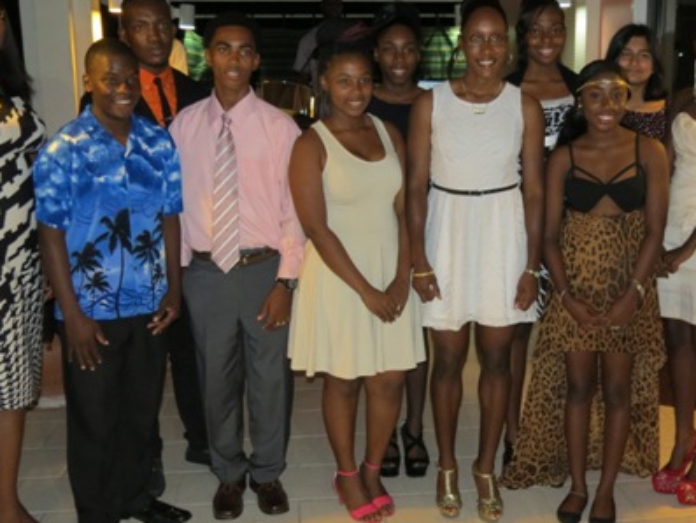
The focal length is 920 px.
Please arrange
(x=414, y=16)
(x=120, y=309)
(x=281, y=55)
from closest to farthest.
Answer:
(x=120, y=309) < (x=414, y=16) < (x=281, y=55)

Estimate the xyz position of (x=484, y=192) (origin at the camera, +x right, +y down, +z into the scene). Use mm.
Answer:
(434, -220, 2888)

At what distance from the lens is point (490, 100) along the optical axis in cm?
288

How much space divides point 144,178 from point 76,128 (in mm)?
230

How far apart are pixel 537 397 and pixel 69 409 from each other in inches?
61.6

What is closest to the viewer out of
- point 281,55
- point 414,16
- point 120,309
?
point 120,309

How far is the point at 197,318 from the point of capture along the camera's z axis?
3022 millimetres

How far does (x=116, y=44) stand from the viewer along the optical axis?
2684 mm

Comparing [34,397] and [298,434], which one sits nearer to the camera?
[34,397]

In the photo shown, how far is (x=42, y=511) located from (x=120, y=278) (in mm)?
1089

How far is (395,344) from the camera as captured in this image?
295cm

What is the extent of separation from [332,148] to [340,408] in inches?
33.8

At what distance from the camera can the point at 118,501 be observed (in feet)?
9.88

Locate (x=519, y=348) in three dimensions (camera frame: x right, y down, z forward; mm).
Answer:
(625, 316, 3300)

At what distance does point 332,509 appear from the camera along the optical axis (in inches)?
128

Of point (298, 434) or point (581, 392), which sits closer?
point (581, 392)

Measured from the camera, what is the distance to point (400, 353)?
2963mm

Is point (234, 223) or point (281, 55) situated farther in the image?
point (281, 55)

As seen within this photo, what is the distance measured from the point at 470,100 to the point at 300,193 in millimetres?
617

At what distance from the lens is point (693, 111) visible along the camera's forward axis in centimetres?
306

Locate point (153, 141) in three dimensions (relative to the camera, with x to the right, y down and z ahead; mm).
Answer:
(-571, -354, 2764)

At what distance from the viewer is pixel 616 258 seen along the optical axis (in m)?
2.86

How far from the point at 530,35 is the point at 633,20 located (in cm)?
267
